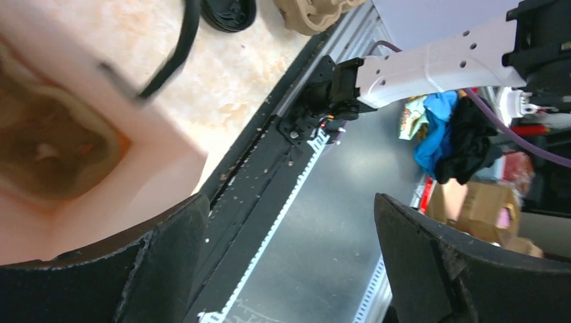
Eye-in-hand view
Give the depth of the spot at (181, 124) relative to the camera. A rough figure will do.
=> I'd say 42 cm.
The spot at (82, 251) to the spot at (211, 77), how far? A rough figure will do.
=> Estimated: 40 cm.
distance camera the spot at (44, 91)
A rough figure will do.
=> Looks like 32 cm.
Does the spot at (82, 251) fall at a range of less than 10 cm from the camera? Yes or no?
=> yes
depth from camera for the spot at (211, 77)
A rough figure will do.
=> It's about 44 cm away.
